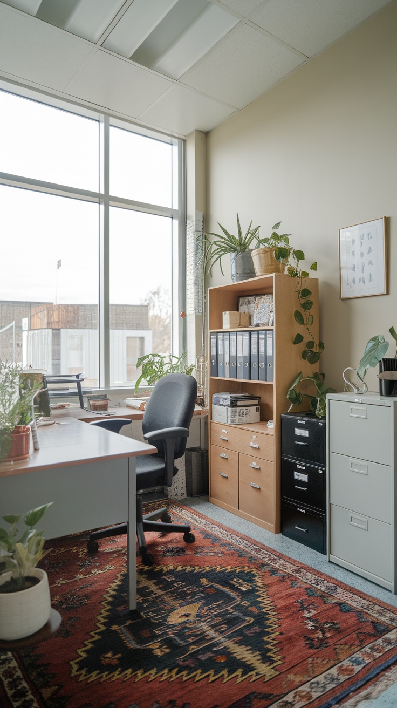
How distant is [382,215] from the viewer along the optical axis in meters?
2.71

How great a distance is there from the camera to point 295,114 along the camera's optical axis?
332 cm

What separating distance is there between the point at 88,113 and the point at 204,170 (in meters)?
1.15

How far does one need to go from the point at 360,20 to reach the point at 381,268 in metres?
1.57

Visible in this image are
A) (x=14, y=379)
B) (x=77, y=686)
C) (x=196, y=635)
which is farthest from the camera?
(x=14, y=379)

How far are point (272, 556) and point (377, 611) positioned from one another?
2.24 ft

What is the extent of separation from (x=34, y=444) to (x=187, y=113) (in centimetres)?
323

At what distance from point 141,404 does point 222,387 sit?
69 cm

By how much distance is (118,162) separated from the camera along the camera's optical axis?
412cm

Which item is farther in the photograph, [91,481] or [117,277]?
[117,277]

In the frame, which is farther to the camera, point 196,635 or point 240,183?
point 240,183

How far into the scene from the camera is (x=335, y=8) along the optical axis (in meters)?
2.70

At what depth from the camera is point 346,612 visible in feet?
6.61

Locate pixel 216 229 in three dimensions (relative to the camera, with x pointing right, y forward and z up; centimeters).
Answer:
(17, 420, 117)

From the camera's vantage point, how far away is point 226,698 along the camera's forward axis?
4.99ft

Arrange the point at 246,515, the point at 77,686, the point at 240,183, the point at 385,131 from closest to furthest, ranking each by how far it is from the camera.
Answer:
the point at 77,686, the point at 385,131, the point at 246,515, the point at 240,183

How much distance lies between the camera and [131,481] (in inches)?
79.4

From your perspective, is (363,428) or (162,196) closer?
(363,428)

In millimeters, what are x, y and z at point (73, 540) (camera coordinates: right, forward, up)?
(-802, 2865, -1195)

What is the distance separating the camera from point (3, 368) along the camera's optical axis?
209 centimetres

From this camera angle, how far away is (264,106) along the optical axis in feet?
11.9

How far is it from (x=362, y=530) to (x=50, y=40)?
3610 mm

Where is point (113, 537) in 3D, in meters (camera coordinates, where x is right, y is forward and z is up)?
(-0.56, 2.93, -1.20)
